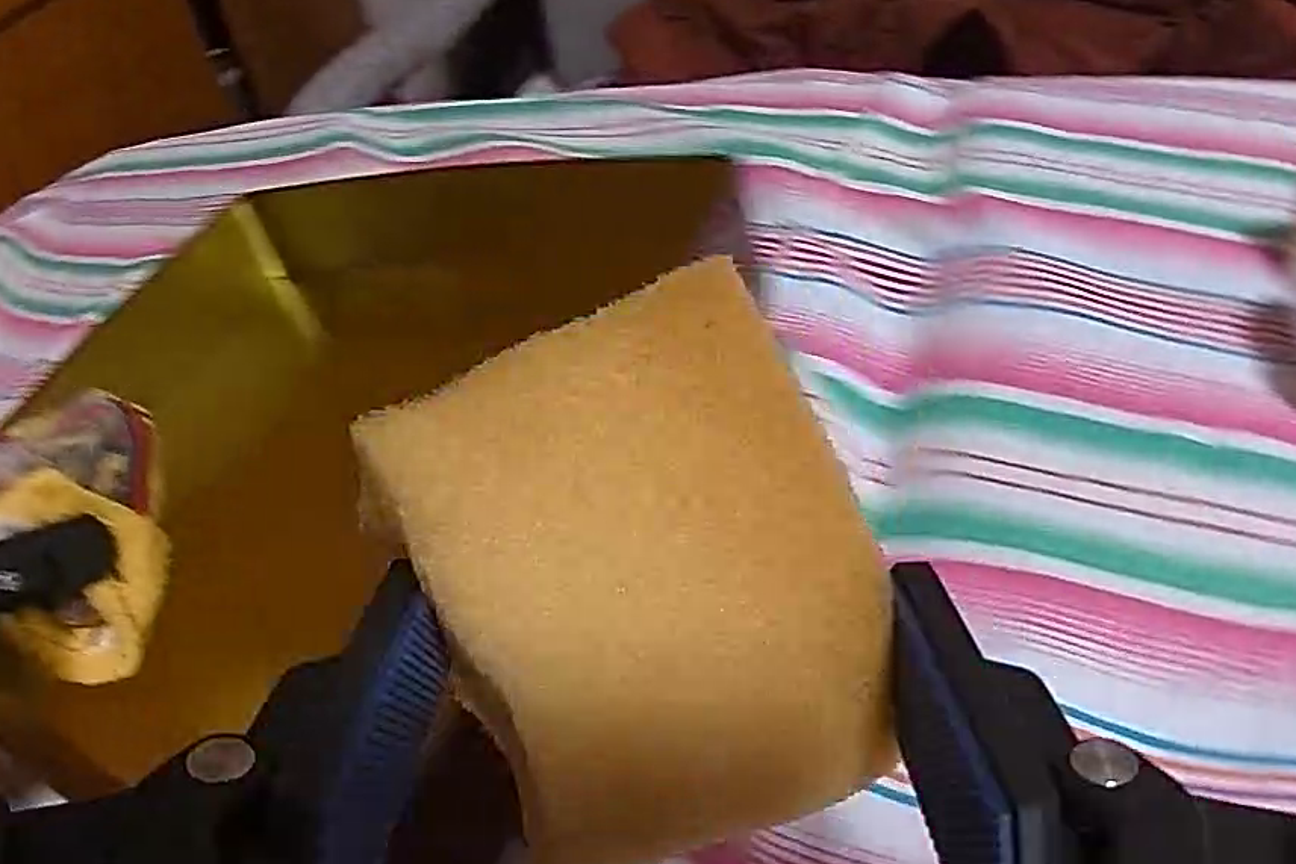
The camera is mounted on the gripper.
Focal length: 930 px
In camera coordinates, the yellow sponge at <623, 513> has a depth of 11 cm.
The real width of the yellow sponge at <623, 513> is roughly 5 cm.
